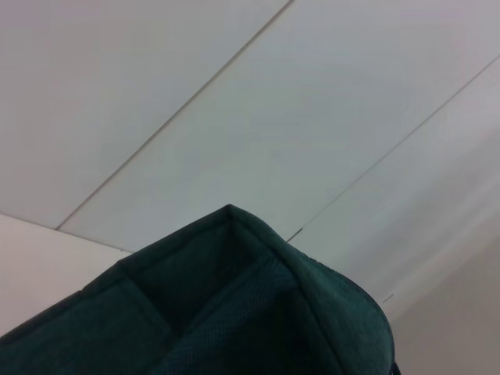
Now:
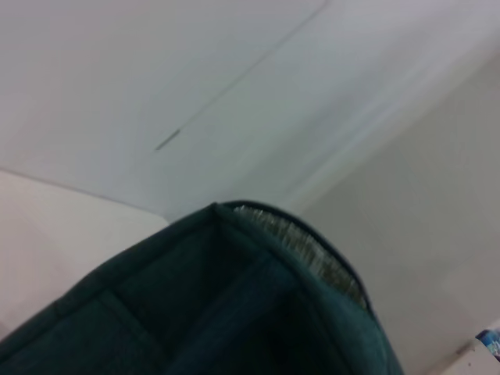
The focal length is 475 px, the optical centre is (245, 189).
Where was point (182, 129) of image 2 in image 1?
[303, 230]
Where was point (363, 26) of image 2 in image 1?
[462, 136]
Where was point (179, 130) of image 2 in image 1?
[300, 231]
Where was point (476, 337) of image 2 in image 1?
out of view
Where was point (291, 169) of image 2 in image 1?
[404, 259]
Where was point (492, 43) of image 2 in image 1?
out of view
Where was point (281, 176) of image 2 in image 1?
[394, 265]
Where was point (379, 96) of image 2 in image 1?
[489, 189]
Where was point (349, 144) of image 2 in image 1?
[463, 233]
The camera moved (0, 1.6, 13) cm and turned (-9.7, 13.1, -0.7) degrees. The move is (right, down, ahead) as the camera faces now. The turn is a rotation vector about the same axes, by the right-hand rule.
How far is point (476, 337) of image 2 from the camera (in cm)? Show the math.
Same point in image 1: out of view, so can't triangulate
Depth by eye ≈ 160.1 cm
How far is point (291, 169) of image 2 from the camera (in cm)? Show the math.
Same point in image 1: (404, 259)
Lens distortion: small
Corrected for the turn = (404, 259) rotated by (9.7, -13.1, 0.7) degrees = (288, 178)
Shift in y = 178 - 169 = 9 px, too small to triangulate
Depth by eye ≈ 111.6 cm
